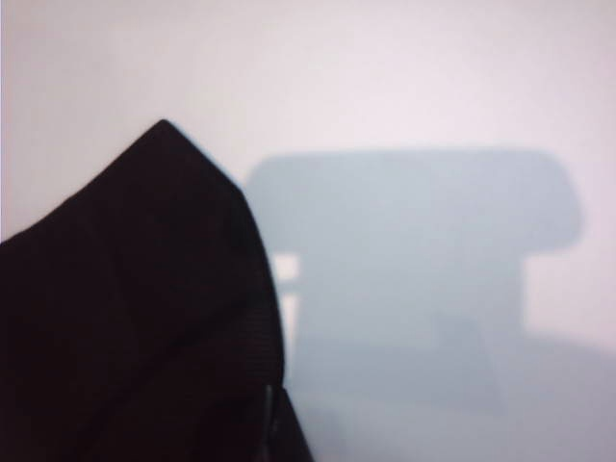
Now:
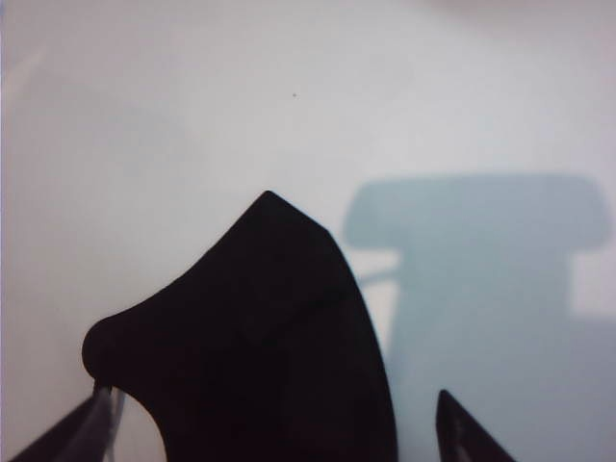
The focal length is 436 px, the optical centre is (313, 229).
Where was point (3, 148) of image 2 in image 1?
out of view
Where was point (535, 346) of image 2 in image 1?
[466, 296]
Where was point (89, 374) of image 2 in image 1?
out of view
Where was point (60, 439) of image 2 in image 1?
on the gripper
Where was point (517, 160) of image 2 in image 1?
[445, 56]
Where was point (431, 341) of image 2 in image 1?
[335, 295]
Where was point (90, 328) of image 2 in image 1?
out of view
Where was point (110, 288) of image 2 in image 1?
out of view
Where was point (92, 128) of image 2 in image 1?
out of view
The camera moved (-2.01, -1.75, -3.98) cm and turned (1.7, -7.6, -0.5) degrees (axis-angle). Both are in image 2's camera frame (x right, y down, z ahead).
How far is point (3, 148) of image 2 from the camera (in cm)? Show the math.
Match in image 1: out of view, so can't triangulate
Depth by eye ≈ 20.8 cm
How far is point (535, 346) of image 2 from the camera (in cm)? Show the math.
Match in image 1: (466, 296)
Lens distortion: small
With the camera's turn undone = (466, 296) rotated by (-1.7, 7.6, 0.5) degrees = (535, 315)
Parallax in y = 315 - 346 = -31 px
Pixels from centre = 315 - 229 = 86 px
Depth = (focal length * move down - pixels from centre * move ahead) / parallax = (436 * (-1.75) - 86 * (-3.98)) / (-31) = (-763 - (-342.28)) / (-31) = -420.72 / (-31) = 13.6 cm
